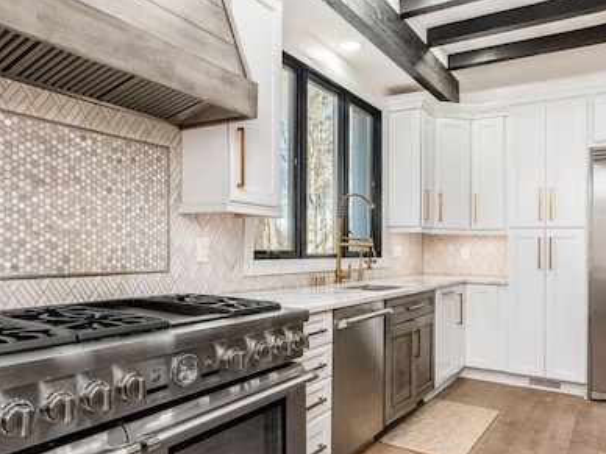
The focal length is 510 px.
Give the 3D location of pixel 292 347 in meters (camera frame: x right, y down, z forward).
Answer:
(-0.04, 0.49, 2.03)

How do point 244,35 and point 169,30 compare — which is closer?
point 169,30

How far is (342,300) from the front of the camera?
2607 mm

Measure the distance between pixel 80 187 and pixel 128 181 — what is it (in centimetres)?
23

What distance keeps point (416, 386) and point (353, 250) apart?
122 cm

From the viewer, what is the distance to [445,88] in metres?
4.78

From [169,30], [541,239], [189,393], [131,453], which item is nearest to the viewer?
[131,453]

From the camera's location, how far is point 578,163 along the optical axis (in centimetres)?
403

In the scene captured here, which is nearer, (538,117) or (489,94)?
(538,117)

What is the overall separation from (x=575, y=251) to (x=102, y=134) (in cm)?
359

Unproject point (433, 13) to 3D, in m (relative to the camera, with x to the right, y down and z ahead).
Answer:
(0.97, -1.57, 3.86)

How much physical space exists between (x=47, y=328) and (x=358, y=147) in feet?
11.1

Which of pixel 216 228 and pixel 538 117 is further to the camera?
pixel 538 117

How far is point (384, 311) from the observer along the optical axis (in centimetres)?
299

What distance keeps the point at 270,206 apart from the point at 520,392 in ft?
9.56

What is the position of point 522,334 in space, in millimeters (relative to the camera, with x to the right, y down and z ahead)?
(1884, 928, 4212)

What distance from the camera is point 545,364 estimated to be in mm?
4082

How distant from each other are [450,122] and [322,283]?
83.4 inches

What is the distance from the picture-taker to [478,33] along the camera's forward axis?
4037 millimetres

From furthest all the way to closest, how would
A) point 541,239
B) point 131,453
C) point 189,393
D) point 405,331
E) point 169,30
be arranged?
point 541,239 → point 405,331 → point 169,30 → point 189,393 → point 131,453

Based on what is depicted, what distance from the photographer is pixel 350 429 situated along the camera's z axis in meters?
2.66

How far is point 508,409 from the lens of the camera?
3.63m

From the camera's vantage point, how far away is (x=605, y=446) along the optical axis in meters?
2.92
